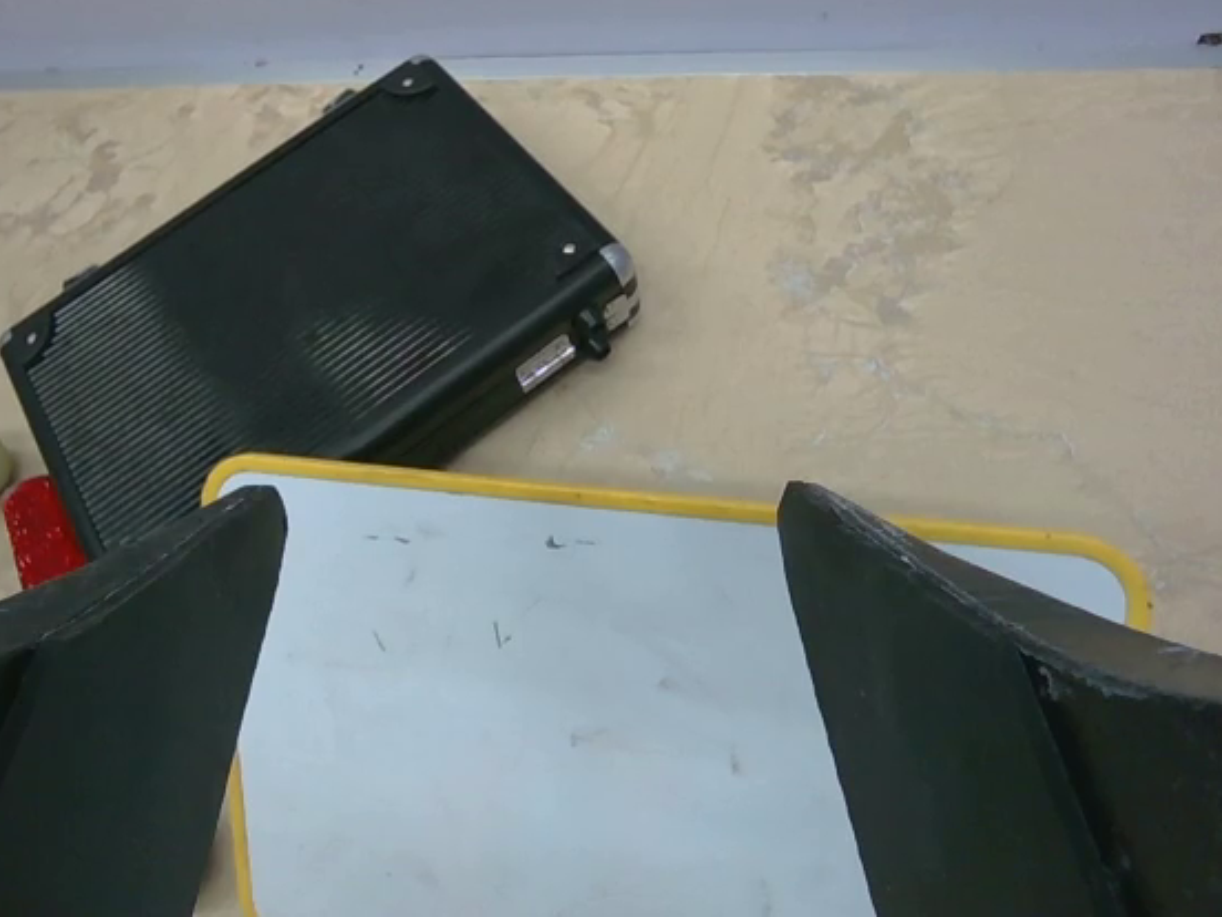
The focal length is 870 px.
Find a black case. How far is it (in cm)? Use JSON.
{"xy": [368, 297], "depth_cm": 43.7}
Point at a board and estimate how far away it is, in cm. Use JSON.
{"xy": [530, 701], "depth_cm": 29.4}
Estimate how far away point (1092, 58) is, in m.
0.495
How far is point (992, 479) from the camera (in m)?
0.398
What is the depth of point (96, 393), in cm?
44.5
